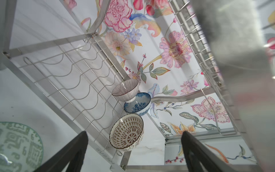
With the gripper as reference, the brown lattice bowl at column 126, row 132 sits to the left.
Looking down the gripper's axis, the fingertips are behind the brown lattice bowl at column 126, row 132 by 0.165 meters.
